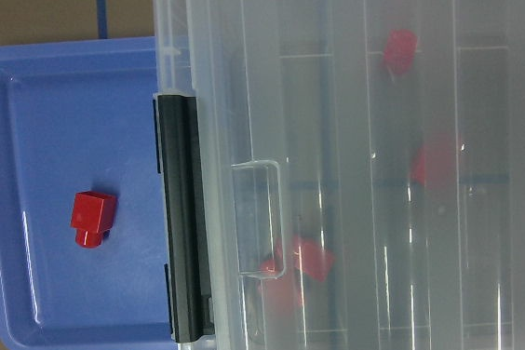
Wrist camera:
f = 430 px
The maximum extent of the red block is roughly 6cm.
